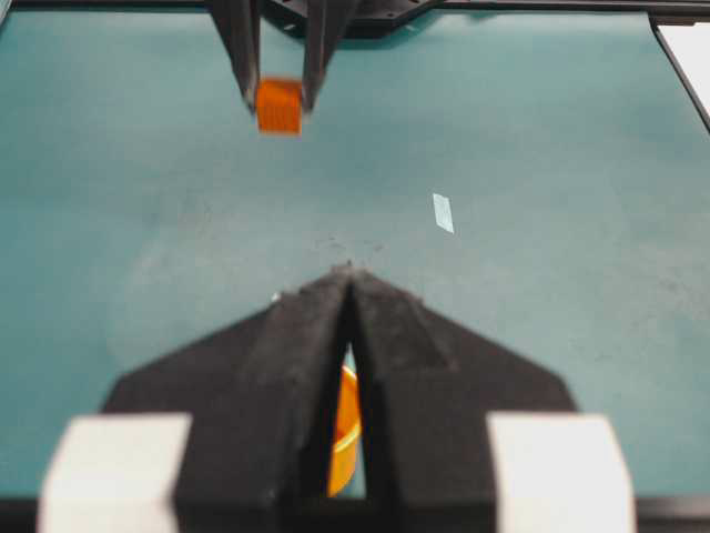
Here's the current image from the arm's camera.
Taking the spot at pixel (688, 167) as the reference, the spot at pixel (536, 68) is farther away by 10.4 cm.
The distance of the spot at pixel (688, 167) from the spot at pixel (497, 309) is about 22.6 cm.
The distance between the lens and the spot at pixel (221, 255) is 46.9 cm.
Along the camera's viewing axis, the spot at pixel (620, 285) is 45.2 cm out.
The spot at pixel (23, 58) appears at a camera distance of 65.3 cm.
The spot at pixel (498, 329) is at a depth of 42.5 cm.
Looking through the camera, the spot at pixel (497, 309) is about 43.7 cm away.
